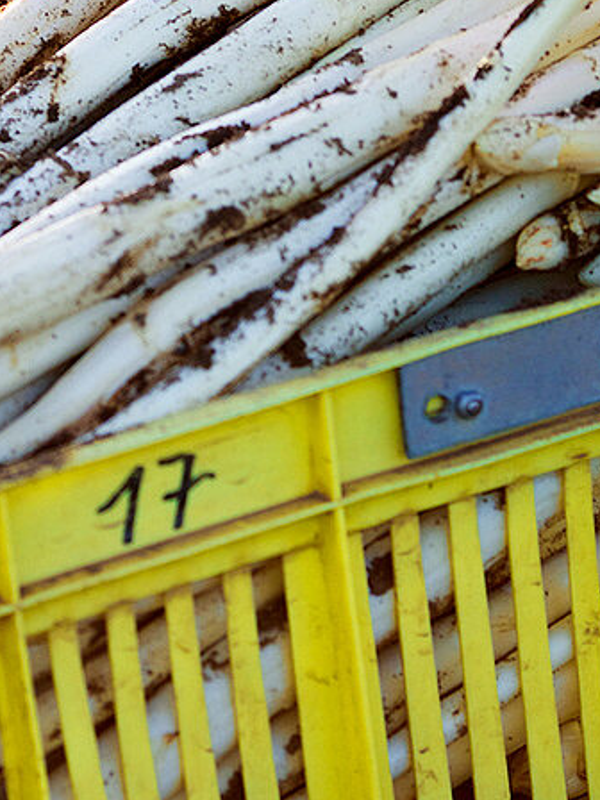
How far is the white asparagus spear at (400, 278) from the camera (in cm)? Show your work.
Edges: (267, 384), (563, 173)
Real span ≈ 10.7 cm
Span in pixels = √((563 − 267)² + (384 − 173)²) = 364 px
Focal length ≈ 6050 px
Distance = focal length × real span / span in pixels = 6050 × 10.7 / 364 = 177.8 cm
